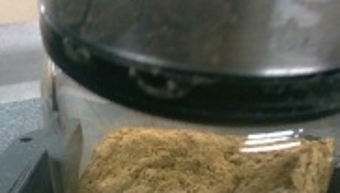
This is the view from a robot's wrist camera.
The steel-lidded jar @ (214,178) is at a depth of 0.066 m.
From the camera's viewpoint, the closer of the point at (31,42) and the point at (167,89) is the point at (167,89).
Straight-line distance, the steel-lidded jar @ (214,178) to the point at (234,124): 0.010 m.
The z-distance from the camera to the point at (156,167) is 0.066 m.
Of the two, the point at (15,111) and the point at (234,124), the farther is the point at (15,111).
